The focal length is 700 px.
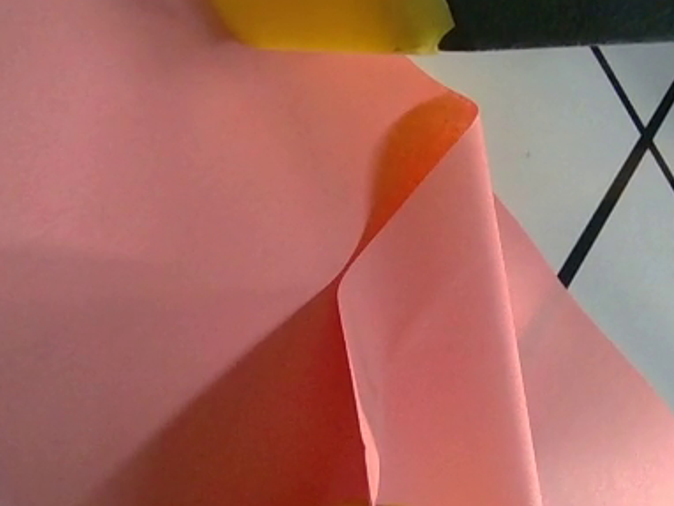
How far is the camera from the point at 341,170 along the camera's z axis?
115 mm

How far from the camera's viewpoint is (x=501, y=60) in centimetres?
15.1

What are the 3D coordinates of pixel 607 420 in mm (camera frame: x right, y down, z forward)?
(57, 35, 143)

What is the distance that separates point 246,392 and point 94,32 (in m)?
0.05

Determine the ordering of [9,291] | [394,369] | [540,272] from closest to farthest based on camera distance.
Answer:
[9,291]
[394,369]
[540,272]

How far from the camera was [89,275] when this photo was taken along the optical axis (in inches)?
3.41

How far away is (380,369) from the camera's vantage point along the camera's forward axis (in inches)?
4.27

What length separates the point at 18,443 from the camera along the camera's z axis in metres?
0.08

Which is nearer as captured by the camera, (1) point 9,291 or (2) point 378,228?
(1) point 9,291

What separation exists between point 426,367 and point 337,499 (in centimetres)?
2.6

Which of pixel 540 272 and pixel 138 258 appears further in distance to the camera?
pixel 540 272

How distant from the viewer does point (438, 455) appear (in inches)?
4.30

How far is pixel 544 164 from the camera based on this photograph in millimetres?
151

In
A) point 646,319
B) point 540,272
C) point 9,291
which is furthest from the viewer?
point 646,319

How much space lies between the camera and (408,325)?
0.372ft

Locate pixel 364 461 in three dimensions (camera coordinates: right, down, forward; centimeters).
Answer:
(0.4, 3.1, 10.3)

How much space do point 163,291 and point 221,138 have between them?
0.082 feet

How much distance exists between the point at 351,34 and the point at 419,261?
0.04 meters

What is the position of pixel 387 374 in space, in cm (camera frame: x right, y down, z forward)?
(0.8, 1.9, 10.9)

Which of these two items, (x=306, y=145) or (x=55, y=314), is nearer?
(x=55, y=314)

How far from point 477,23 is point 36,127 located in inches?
2.13

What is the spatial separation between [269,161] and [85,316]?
0.04 metres

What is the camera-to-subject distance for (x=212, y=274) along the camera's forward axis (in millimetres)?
97
